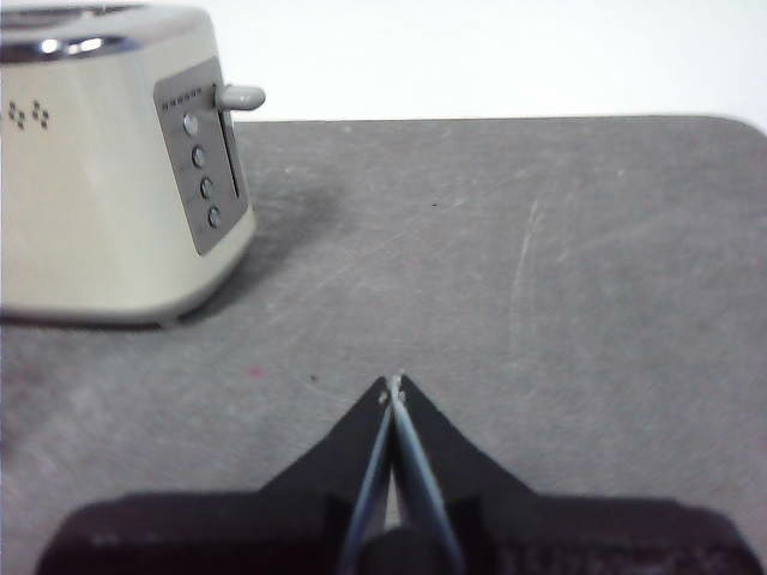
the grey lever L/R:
left
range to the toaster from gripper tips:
26 cm
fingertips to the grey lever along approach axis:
27 cm
